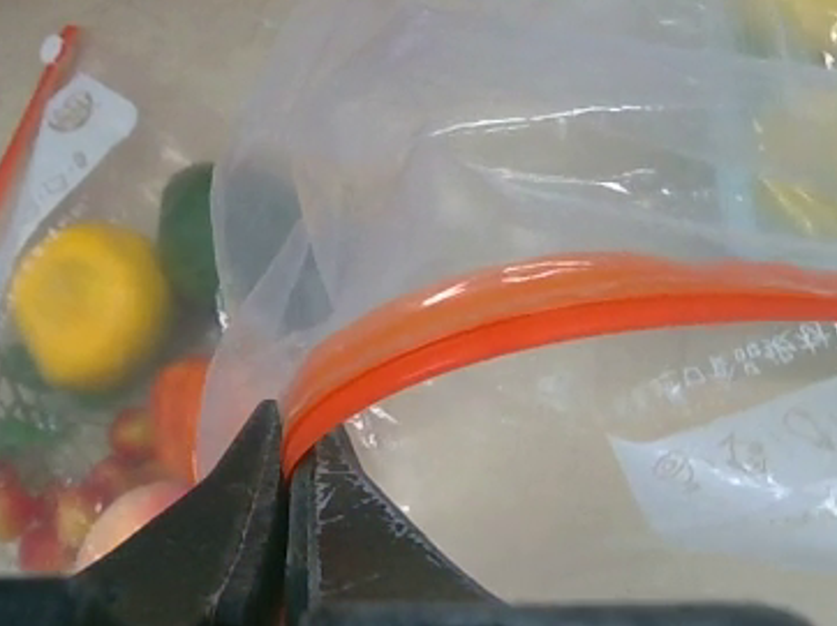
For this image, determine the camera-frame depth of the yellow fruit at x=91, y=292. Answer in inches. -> 14.9 inches
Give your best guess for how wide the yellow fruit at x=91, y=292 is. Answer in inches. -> 2.7 inches
